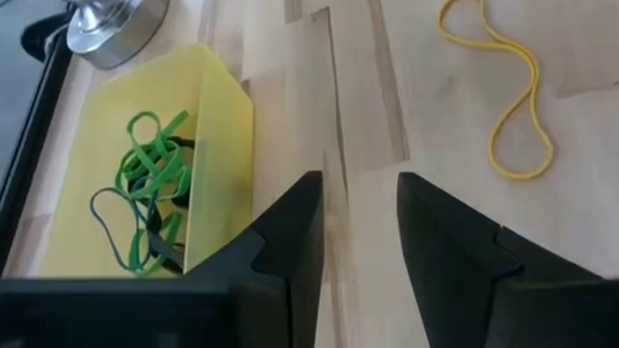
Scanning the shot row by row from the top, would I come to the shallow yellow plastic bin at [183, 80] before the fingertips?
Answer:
Yes.
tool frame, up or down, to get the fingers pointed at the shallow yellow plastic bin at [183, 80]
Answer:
Down.
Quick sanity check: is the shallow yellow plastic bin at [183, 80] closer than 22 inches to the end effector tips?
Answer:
Yes.
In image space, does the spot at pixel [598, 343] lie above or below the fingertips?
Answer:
Below.
